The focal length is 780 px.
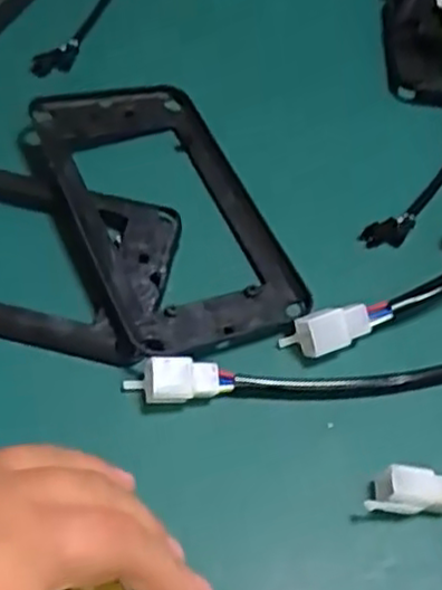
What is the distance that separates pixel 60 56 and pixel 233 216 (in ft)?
0.42

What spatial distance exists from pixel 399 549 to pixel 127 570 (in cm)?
11.9

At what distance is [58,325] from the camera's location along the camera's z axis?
333 mm

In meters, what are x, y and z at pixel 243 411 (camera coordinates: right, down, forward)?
(0.009, 0.050, 0.331)

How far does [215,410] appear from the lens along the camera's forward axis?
1.082 feet

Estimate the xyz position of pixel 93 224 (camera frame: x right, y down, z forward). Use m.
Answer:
(-0.061, -0.033, 0.375)

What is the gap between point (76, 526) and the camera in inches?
9.53

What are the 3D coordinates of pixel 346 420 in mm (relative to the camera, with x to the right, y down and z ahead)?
(53, 54, 333)

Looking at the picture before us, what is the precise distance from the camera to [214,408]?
330 millimetres

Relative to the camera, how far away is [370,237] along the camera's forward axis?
396 mm

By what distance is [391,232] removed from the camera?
1.304 ft

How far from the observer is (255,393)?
33.2cm

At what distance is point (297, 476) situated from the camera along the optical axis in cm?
32.0

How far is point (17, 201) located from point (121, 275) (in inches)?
2.71

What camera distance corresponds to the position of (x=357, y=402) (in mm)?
338
